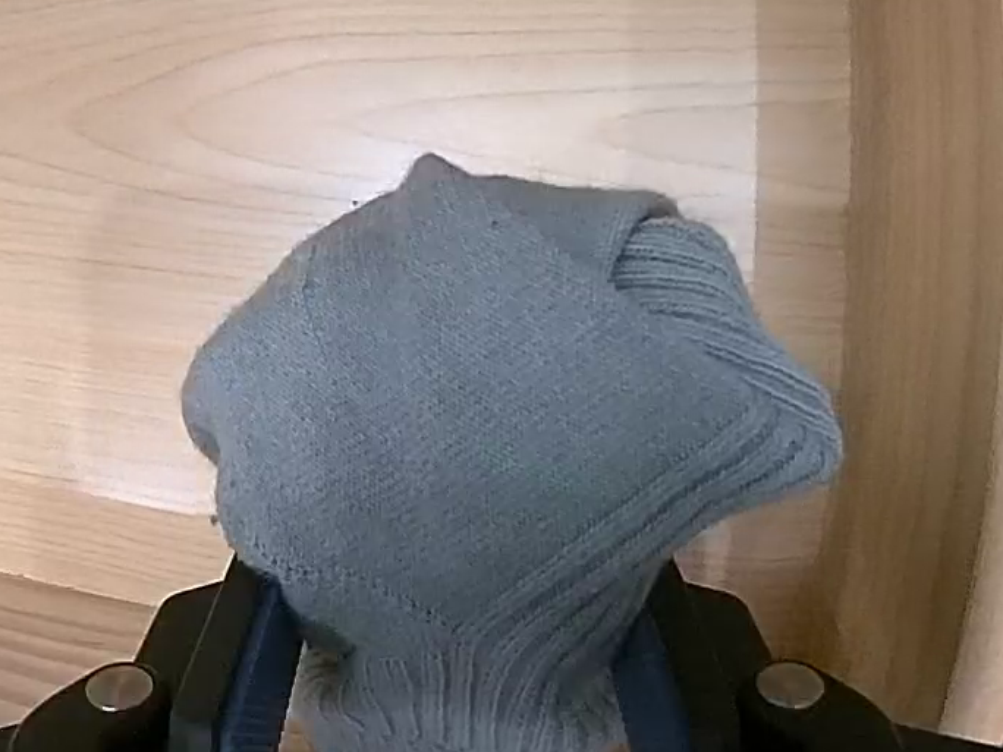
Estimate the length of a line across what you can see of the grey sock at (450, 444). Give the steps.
Actual span ≈ 5.4 cm
Opposite edges: (255, 293), (644, 595)
Span in pixels = √((644 - 255)² + (595 - 293)²) = 492 px
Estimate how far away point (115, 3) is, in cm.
18.4
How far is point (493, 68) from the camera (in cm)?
17.5
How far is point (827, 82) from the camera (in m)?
0.167
